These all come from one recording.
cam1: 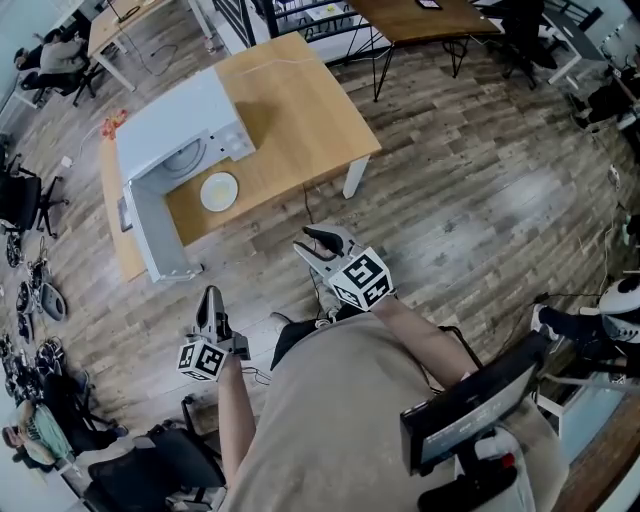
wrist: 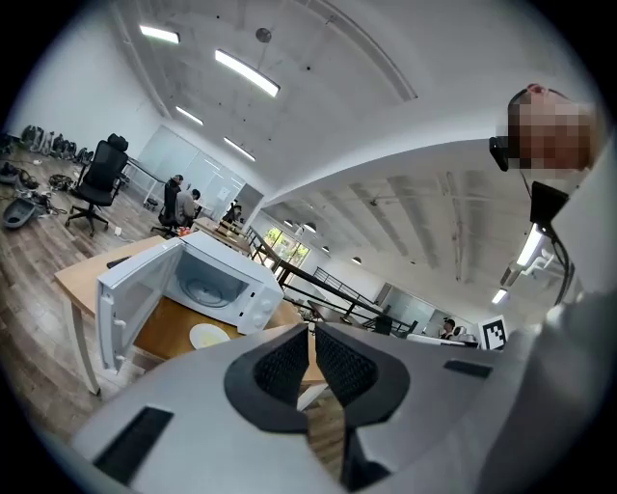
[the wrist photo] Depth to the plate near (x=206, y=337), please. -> about 40 cm
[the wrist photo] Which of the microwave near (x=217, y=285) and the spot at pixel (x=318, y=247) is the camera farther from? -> the spot at pixel (x=318, y=247)
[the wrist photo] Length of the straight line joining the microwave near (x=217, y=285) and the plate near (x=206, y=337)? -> about 30 cm
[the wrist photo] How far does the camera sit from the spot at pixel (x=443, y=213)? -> about 254 cm
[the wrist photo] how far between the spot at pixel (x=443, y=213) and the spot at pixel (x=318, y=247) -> about 507 cm
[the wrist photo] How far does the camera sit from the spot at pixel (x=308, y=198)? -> about 574 cm
